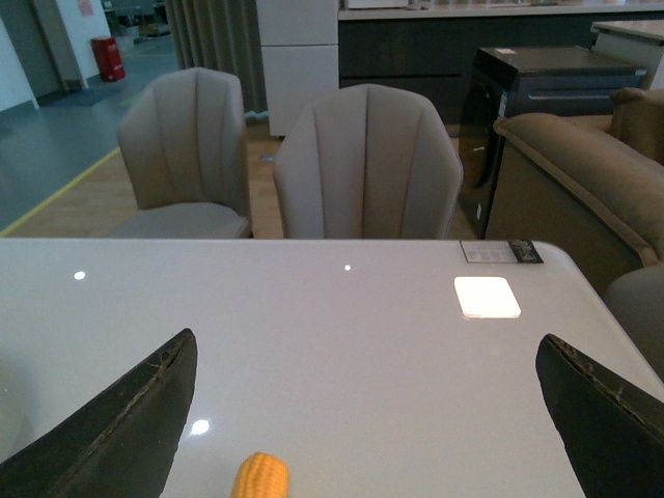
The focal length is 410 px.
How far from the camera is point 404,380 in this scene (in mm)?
533

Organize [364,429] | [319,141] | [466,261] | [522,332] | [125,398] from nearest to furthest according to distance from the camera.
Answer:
[125,398], [364,429], [522,332], [466,261], [319,141]

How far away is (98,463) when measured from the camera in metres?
0.064

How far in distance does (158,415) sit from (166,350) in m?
0.014

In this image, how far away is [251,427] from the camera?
1.541ft

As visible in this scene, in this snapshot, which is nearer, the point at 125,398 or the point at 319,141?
the point at 125,398

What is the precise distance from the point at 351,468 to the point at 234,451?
0.125 m

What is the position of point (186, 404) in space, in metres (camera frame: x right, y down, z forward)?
(-0.033, 0.034, 0.093)

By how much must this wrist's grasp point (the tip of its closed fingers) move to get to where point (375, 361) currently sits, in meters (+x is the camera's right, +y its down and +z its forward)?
(0.050, 0.124, 0.461)

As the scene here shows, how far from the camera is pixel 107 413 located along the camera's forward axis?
0.231 feet

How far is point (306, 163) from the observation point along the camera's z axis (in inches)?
39.18

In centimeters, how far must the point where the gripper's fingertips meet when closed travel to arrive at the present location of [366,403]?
43.5

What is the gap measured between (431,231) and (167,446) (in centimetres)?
93.2

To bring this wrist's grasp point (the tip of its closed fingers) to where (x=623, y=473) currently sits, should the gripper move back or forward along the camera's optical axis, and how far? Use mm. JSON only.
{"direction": "back", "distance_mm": 26}

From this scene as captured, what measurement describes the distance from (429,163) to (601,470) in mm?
931

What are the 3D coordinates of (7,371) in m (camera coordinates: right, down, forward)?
(-0.433, 0.158, 0.547)

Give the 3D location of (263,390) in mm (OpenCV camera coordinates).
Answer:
(-87, 172, 519)

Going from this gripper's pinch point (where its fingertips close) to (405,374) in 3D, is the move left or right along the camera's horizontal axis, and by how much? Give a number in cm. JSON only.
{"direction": "right", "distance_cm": 8.7}

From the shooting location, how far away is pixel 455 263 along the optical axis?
0.771 metres

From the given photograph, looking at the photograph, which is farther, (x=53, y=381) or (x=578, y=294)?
(x=578, y=294)

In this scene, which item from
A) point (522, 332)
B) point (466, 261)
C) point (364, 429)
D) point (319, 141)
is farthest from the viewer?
point (319, 141)

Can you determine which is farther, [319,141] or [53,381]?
[319,141]

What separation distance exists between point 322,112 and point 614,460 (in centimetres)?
100.0

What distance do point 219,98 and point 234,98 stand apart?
0.045m

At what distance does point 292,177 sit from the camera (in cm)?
98.2

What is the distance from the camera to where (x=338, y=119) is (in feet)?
3.282

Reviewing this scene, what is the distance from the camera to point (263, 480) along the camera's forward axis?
14.13 inches
